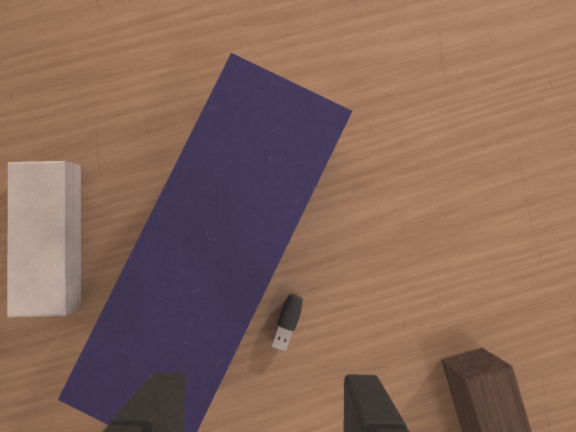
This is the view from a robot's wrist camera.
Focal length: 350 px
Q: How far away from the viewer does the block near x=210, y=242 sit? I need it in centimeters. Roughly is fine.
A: Depth: 14 centimeters.
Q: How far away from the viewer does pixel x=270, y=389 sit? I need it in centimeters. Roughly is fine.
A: Depth: 20 centimeters.
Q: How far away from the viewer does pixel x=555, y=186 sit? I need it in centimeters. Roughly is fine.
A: Depth: 20 centimeters.
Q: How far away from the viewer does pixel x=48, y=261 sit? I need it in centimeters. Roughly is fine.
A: Depth: 18 centimeters.
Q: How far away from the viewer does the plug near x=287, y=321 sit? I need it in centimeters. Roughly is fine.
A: Depth: 19 centimeters.
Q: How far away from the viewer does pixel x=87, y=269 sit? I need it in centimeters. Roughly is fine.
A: Depth: 20 centimeters.
